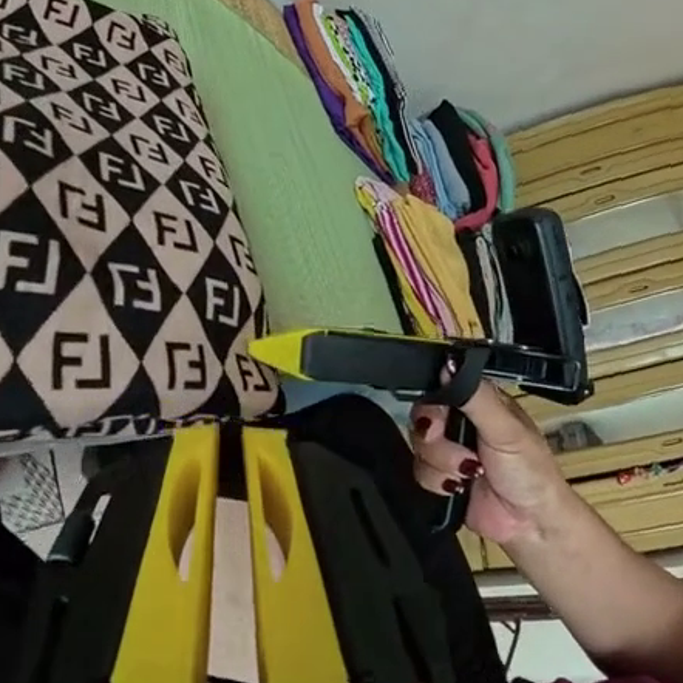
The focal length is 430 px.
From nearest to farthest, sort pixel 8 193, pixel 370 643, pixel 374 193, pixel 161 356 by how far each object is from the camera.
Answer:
pixel 370 643 → pixel 8 193 → pixel 161 356 → pixel 374 193

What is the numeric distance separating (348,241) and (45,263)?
745mm

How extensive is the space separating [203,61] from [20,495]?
0.873 meters

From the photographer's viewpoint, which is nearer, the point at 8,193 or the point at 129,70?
the point at 8,193

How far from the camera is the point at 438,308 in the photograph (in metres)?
0.921

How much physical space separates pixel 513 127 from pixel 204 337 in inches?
94.05

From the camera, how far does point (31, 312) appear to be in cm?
15.2

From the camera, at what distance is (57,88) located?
21.4 cm

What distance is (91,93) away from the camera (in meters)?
0.242

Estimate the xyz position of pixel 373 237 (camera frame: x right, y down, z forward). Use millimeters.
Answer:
(79, -243, 1029)

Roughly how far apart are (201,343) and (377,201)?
880mm

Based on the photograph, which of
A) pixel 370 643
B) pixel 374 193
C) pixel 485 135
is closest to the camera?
pixel 370 643

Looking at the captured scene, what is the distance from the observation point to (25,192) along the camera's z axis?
0.527 ft

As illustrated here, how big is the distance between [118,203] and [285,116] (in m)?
0.739

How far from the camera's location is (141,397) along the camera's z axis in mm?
195

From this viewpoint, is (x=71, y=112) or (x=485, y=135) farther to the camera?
(x=485, y=135)

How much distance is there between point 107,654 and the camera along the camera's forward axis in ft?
0.162

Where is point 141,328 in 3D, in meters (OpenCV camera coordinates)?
(-0.098, -0.010, 0.202)

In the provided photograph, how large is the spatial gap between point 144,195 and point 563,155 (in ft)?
7.611

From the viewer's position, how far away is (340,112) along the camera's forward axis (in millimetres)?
1132

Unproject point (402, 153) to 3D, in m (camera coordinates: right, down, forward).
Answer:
(0.200, -0.565, 1.291)

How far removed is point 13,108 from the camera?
17.2 cm

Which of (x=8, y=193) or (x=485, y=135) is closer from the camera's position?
(x=8, y=193)
